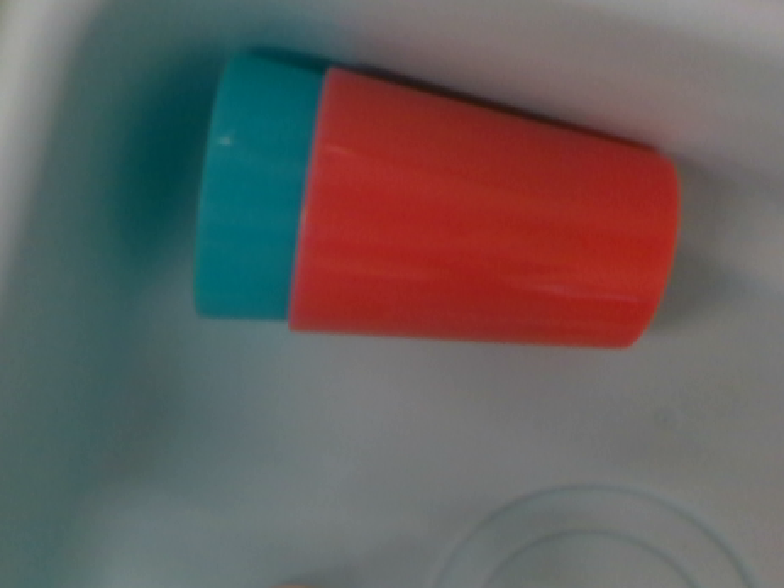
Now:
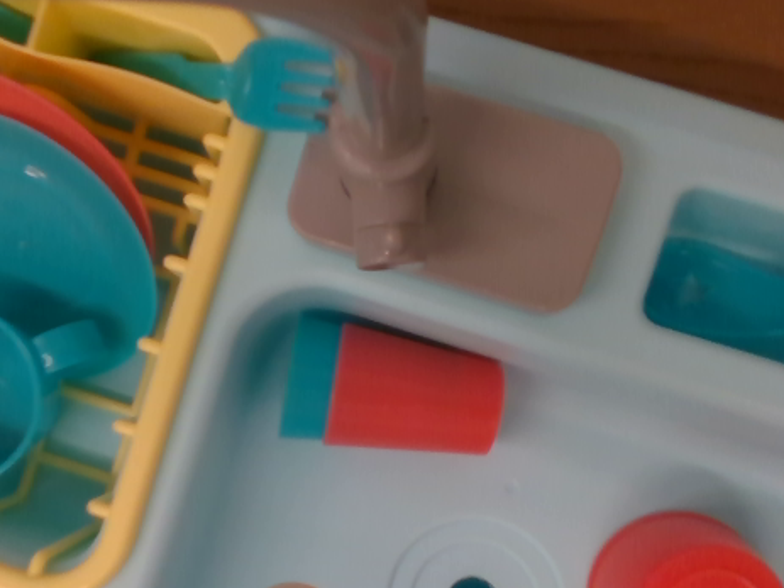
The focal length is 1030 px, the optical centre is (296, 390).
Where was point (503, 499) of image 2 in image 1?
[653, 447]
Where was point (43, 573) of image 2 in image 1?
out of view
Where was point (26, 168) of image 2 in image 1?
out of view
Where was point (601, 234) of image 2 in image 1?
out of view
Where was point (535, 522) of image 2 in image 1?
[718, 494]
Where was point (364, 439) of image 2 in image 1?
[375, 318]
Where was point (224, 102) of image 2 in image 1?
out of view
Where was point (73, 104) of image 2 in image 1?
out of view
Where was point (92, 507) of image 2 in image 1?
out of view
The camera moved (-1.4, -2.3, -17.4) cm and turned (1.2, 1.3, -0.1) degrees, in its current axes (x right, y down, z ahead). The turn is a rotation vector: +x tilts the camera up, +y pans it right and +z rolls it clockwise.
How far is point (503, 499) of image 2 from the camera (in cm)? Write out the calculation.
Match in image 1: (653, 447)
Lens distortion: small
Corrected for the turn = (653, 447) rotated by (-1.2, -1.3, 0.1) degrees = (627, 469)
Shift in x = 627 - 503 = 124 px
Pixels from centre = 627 - 296 = 331 px
Depth = (focal length * move right - pixels from centre * move ahead) / shift = (1030 * (-1.4) - 331 * (-17.4)) / 124 = (-1442 - (-5759.4)) / 124 = 4317.4 / 124 = 34.8 cm
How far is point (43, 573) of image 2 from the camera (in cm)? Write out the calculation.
Match in image 1: out of view, so can't triangulate
Depth ≈ 30.4 cm
